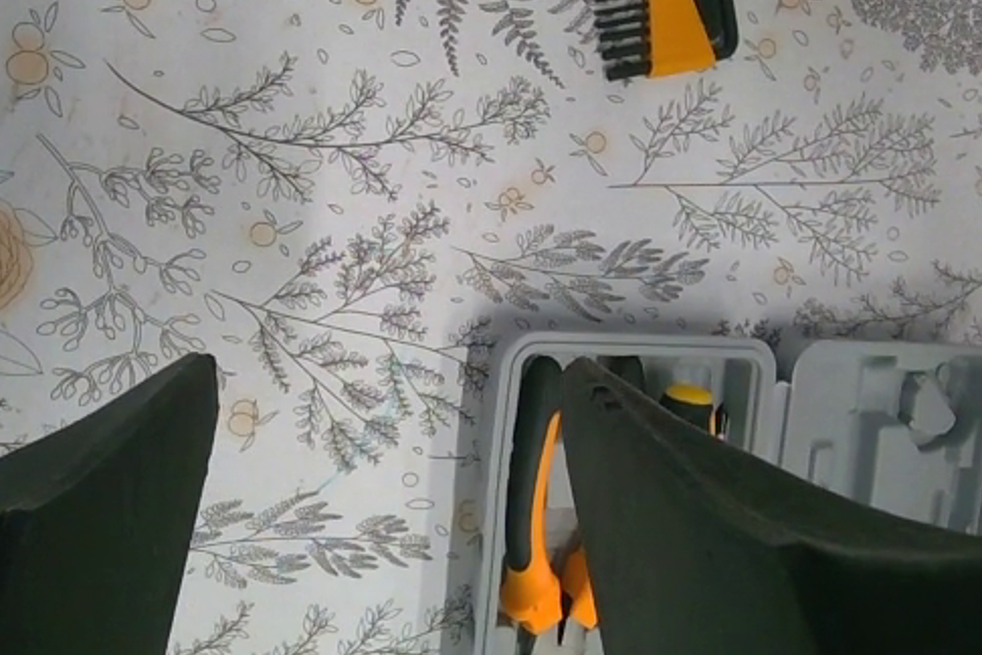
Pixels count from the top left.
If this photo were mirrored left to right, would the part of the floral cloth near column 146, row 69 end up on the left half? No
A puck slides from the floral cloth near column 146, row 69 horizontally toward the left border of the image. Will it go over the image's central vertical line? No
